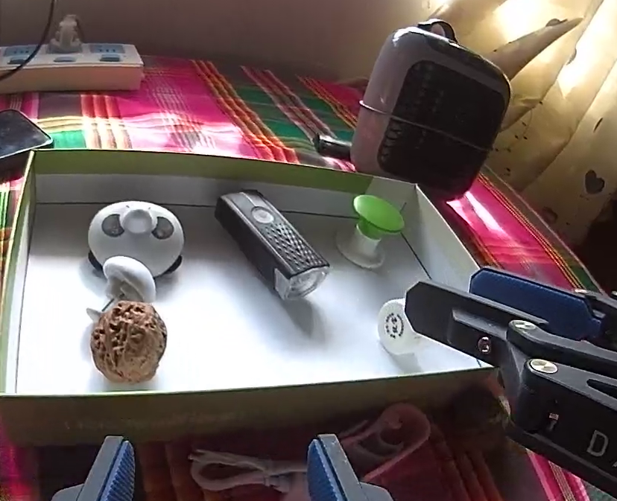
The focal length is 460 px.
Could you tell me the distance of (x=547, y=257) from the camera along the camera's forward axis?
1.382 ft

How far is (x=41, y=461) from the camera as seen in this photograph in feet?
0.41

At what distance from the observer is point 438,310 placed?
14.8 cm

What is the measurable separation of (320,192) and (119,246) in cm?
13.5

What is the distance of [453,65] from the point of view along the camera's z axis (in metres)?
0.31

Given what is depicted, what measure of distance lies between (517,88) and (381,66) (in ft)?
1.39

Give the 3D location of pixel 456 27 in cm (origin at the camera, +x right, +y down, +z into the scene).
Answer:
(21.7, -31.6, 56.9)

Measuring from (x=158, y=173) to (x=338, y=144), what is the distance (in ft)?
0.65

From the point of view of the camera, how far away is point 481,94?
329 millimetres

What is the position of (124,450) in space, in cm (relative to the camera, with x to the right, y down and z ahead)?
(-4.3, 4.8, 9.6)

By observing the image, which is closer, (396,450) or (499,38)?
(396,450)

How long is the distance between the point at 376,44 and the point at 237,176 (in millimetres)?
468

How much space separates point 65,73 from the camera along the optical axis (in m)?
0.33

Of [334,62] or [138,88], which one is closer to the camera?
[138,88]

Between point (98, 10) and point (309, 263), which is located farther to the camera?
point (98, 10)

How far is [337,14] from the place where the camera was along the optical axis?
0.57 metres

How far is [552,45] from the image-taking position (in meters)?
0.58

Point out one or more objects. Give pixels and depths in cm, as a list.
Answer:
- box [220, 413]: 14.3 cm
- wrinkled walnut [128, 340]: 14.6 cm
